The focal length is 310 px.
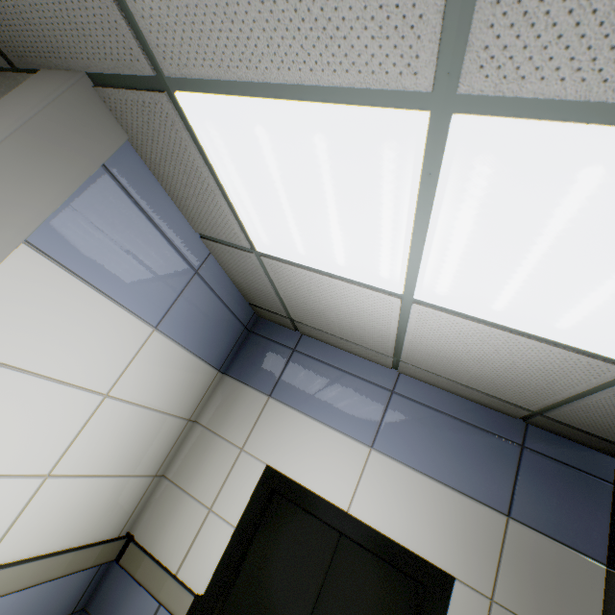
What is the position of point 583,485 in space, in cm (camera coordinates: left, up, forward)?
(-192, -124, 214)

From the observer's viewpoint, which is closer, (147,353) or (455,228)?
(455,228)

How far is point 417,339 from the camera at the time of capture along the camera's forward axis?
2008mm

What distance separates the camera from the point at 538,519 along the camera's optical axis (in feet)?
6.91

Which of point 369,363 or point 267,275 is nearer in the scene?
point 267,275

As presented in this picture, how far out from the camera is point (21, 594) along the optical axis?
73.2 inches

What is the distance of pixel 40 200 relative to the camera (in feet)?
4.31

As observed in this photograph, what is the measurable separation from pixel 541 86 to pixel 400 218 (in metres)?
0.55

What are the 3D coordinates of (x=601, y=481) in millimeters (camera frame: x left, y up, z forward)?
(-2038, -1211, 2135)

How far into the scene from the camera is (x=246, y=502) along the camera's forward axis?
2.49m

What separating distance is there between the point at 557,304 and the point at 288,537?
2.46m

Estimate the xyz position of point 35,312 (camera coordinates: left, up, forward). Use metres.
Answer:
(1.29, -0.02, 1.45)

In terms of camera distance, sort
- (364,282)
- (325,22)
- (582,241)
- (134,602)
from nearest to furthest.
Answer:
(325,22)
(582,241)
(364,282)
(134,602)

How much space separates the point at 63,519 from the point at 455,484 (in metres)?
2.67

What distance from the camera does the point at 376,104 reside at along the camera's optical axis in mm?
872

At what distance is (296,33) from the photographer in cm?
80

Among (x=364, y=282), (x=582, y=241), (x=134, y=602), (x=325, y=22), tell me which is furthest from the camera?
(x=134, y=602)

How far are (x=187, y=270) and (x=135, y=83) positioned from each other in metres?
1.19

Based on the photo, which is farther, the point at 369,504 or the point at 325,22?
the point at 369,504

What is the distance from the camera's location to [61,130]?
4.27 ft

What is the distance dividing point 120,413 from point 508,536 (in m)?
2.77

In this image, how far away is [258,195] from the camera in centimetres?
147

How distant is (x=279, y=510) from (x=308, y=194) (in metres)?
2.47
